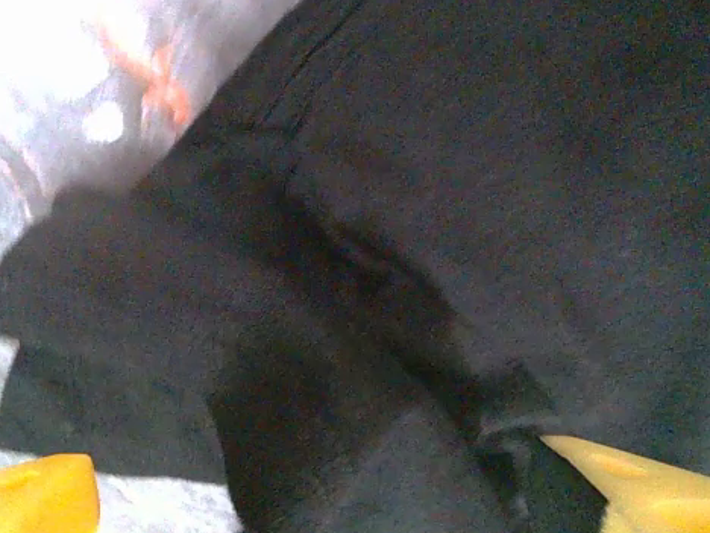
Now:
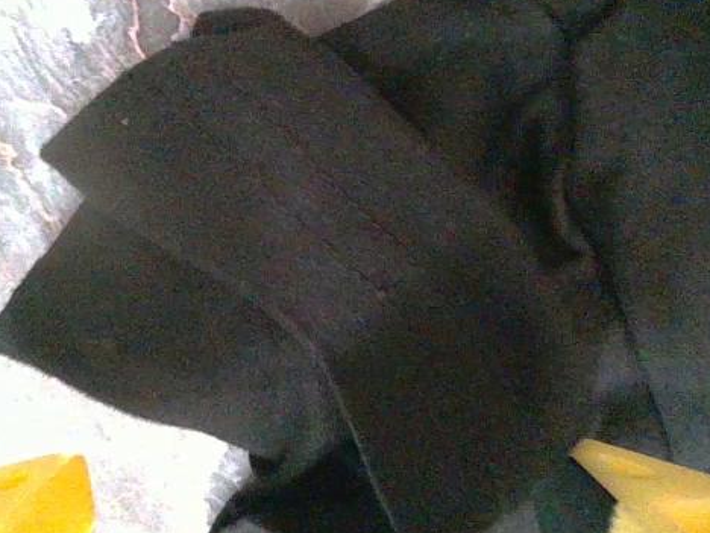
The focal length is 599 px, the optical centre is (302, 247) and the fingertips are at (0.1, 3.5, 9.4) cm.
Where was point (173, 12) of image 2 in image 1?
[44, 196]
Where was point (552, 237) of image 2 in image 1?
[359, 268]
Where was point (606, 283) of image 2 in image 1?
[425, 288]
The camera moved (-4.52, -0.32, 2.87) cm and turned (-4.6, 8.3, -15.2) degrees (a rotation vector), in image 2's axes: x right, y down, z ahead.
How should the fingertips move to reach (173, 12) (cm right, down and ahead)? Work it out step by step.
In image 1: (44, 196)
Lens distortion: small
With the camera's turn undone = (44, 196) rotated by (4.6, -8.3, 15.2) degrees = (-39, 57)
Disparity in x = -39 - 173 = -212 px
Pixels from centre = -39 - 302 = -341 px
Depth = (focal length * move right - pixels from centre * move ahead) / disparity = (599 * (-4.52) - (-341) * 2.87) / (-212) = (-2707.48 - (-978.67)) / (-212) = -1728.81 / (-212) = 8.2 cm
Right of the camera = (x - centre x) * depth / focal length = (173 - 302) * 8.2 / 599 = -1.8 cm
Down from the camera = (y - centre y) * depth / focal length = (12 - 247) * 8.2 / 599 = -3.2 cm
Offset = (right, down, depth) - fingertips = (-1.8, -3.2, 8.2) - (0.1, 3.5, 9.4) = (-1.9, -6.7, -1.2) cm
Between the fingers? no
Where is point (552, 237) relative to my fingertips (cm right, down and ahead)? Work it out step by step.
In image 1: (359, 268)
Lens distortion: small
With the camera's turn undone = (359, 268) rotated by (4.6, -8.3, 15.2) degrees = (272, 223)
Disparity in x = 272 - 552 = -280 px
Pixels from centre = 272 - 302 = -30 px
Depth = (focal length * move right - pixels from centre * move ahead) / disparity = (599 * (-4.52) - (-30) * 2.87) / (-280) = (-2707.48 - (-86.1)) / (-280) = -2621.38 / (-280) = 9.4 cm
Right of the camera = (x - centre x) * depth / focal length = (552 - 302) * 9.4 / 599 = 3.9 cm
Down from the camera = (y - centre y) * depth / focal length = (237 - 247) * 9.4 / 599 = -0.2 cm
Offset = (right, down, depth) - fingertips = (3.9, -0.2, 9.4) - (0.1, 3.5, 9.4) = (3.8, -3.7, 0.0) cm
Between the fingers? no
